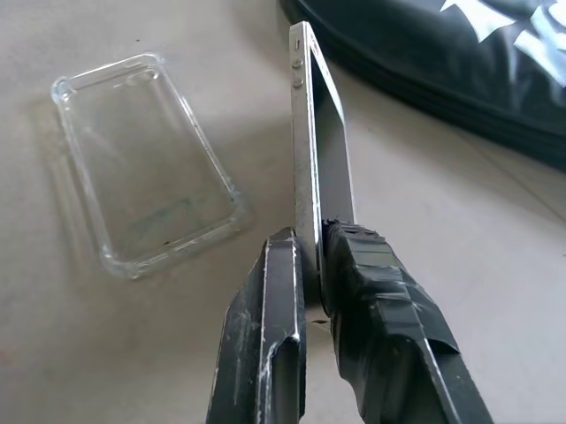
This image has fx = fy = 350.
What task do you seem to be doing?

Probably putting a phone in its case

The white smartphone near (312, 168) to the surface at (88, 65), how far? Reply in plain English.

Roughly 0.173m.

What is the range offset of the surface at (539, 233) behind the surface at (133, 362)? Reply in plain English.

My estimate is 0.028m.

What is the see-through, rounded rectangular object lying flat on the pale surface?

It is a clear plastic phone case.

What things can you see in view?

Smartphone, clear phone case, shiny black padded object, gripper fingers

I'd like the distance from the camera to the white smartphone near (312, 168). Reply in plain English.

I'd estimate 0.094m.

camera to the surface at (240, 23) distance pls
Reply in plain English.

The surface at (240, 23) sits about 0.218m away.

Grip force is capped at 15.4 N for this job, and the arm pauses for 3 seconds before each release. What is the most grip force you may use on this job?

I may use at most 15.4 N of grip force.

